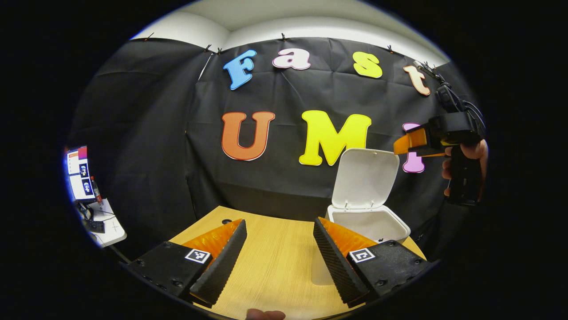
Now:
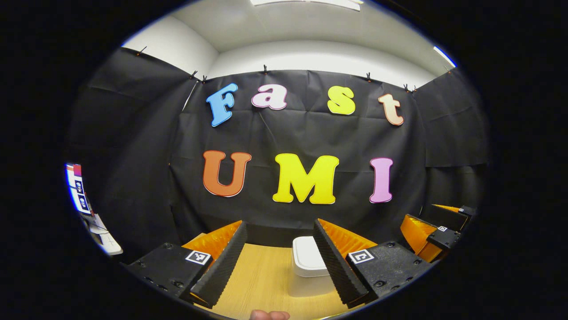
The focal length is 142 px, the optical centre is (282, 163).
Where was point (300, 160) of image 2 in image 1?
[329, 117]
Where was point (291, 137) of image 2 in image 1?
[318, 95]
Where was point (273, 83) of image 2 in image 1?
[294, 48]
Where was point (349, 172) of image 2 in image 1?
[382, 134]
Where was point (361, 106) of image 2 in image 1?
[388, 72]
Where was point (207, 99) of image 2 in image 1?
[225, 66]
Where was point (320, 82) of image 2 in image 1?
[343, 48]
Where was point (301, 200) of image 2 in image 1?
[330, 163]
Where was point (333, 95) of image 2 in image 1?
[358, 59]
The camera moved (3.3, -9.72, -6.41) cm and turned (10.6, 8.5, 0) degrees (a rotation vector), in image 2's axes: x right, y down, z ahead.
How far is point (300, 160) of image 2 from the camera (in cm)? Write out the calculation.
Same point in image 1: (329, 117)
Lens distortion: too large to triangulate
Depth ~ 75.0 cm
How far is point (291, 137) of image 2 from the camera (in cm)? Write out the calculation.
Same point in image 1: (318, 95)
Lens distortion: too large to triangulate
Depth ~ 75.8 cm
